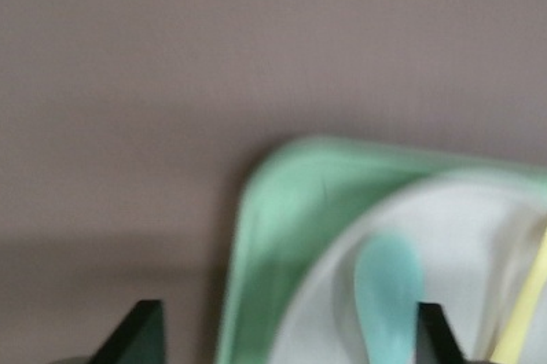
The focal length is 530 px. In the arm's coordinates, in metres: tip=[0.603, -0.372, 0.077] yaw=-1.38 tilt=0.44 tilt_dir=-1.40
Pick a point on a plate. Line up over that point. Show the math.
Plate: pixel (455, 235)
Where the gripper would land: (240, 290)
Error right in the image ≈ 0.085 m
Error up in the image ≈ 0.017 m
Image right, in the arm's axes = (cos(yaw), sin(yaw)) = (cos(-1.38), sin(-1.38)) = (0.190, -0.982)
Image up, in the arm's axes = (-sin(yaw), cos(yaw)) = (0.982, 0.190)
Move = error right × image right + error up × image up = 0.085 × (0.190, -0.982) + 0.017 × (0.982, 0.190) = (0.033, -0.080) m
Target = tip + move = (0.603, -0.372) + (0.033, -0.080) = (0.636, -0.452) m
Distance to move = √(0.033² + (-0.080)²) = 0.087 m
Lined up before the move (within 0.02 m)? 0.087 ≥ 0.02, so no
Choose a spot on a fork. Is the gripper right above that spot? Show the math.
Fork: pixel (544, 256)
Where the gripper would land: (240, 290)
Error right in the image ≈ 0.122 m
Error up in the image ≈ 0.006 m
Image right, in the arm's axes = (cos(yaw), sin(yaw)) = (cos(-1.38), sin(-1.38)) = (0.190, -0.982)
Image up, in the arm's axes = (-sin(yaw), cos(yaw)) = (0.982, 0.190)
Move = error right × image right + error up × image up = 0.122 × (0.190, -0.982) + 0.006 × (0.982, 0.190) = (0.029, -0.119) m
Target = tip + move = (0.603, -0.372) + (0.029, -0.119) = (0.632, -0.491) m
Distance to move = √(0.029² + (-0.119)²) = 0.122 m
Lined up (within 0.02 m)? 0.122 ≥ 0.02, so no
